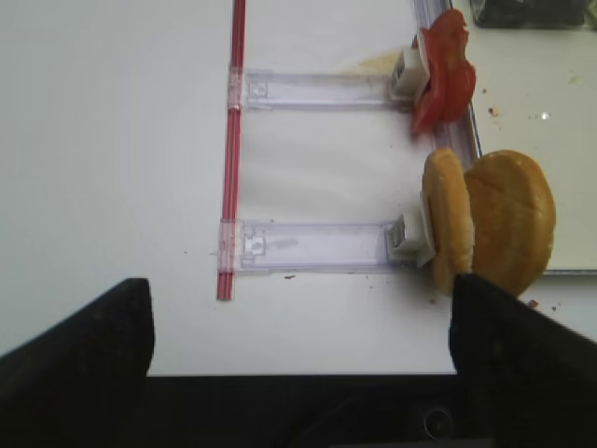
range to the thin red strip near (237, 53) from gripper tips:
320 millimetres
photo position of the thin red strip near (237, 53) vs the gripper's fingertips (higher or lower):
higher
